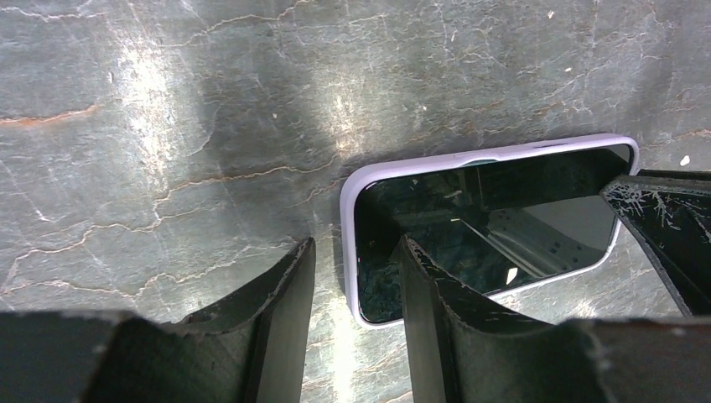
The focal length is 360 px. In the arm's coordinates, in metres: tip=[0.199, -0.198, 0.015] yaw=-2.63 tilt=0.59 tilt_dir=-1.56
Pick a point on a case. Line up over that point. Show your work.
Case: pixel (469, 156)
Spot straight below the gripper: (357, 247)
Offset right in the picture ≈ 0.049 m
Offset up in the picture ≈ 0.034 m
Picture right, in the arm's axes = (cos(yaw), sin(yaw)) = (cos(-2.63), sin(-2.63)) = (-0.872, -0.490)
Picture up, in the arm's axes = (-sin(yaw), cos(yaw)) = (0.490, -0.872)
Move = offset right * picture right + offset up * picture up = 0.049 * (-0.872, -0.490) + 0.034 * (0.490, -0.872) = (-0.026, -0.054) m
Goal = tip + move = (0.199, -0.198) + (-0.026, -0.054) = (0.173, -0.252) m
Distance to move = sqrt((-0.026)^2 + (-0.054)^2) = 0.060 m
Lined up to begin with (within 0.02 m)? 0.060 >= 0.02, so no
